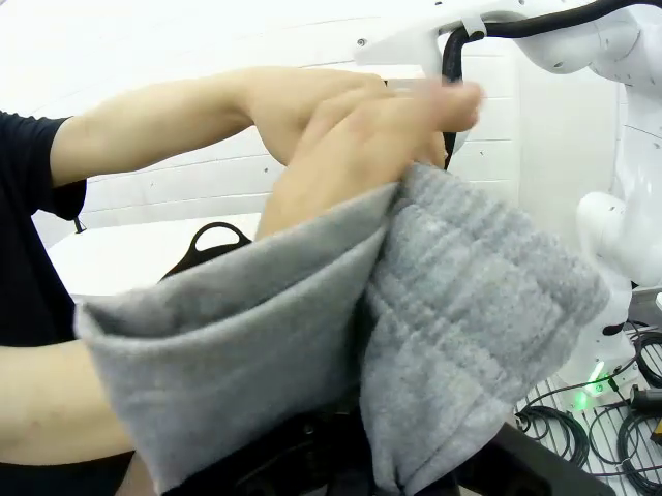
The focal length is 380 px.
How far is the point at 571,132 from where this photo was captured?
153.6cm

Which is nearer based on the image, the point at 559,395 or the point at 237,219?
the point at 559,395

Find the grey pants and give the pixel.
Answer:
(455, 310)

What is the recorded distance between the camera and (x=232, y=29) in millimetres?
1594

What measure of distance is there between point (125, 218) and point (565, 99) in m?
2.543

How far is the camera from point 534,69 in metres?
1.446

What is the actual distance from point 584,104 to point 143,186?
2.436 m

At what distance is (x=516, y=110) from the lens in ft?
5.318

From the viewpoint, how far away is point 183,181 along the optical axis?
1.934 m

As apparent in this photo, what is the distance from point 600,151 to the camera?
60.55 inches

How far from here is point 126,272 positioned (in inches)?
42.71

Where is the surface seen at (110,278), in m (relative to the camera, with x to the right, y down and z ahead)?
(-0.704, 0.083, 1.057)

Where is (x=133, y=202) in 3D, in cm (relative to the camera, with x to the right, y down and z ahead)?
(-117.1, -30.3, 201.7)

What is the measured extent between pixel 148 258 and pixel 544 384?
118.8 cm

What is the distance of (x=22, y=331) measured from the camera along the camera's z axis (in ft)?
1.218

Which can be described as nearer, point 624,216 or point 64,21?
point 624,216

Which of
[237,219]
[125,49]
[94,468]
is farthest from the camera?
[125,49]

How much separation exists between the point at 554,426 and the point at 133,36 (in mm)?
2387
